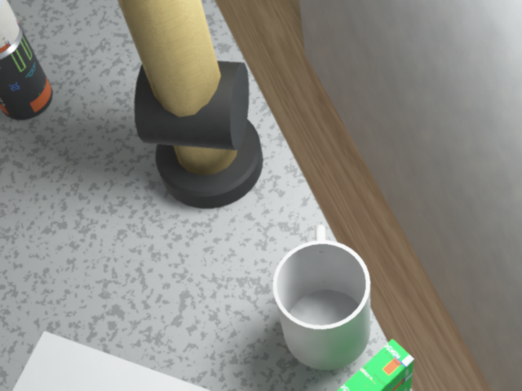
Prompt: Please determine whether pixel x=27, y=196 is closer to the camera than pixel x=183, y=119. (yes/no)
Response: No.

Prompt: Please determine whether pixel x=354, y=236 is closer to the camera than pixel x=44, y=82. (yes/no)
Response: No.

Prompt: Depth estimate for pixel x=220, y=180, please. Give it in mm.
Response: 1001

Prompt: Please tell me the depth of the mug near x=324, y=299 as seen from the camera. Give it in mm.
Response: 952

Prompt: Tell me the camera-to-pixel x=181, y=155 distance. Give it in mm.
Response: 989

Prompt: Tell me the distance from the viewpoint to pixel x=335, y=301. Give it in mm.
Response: 949

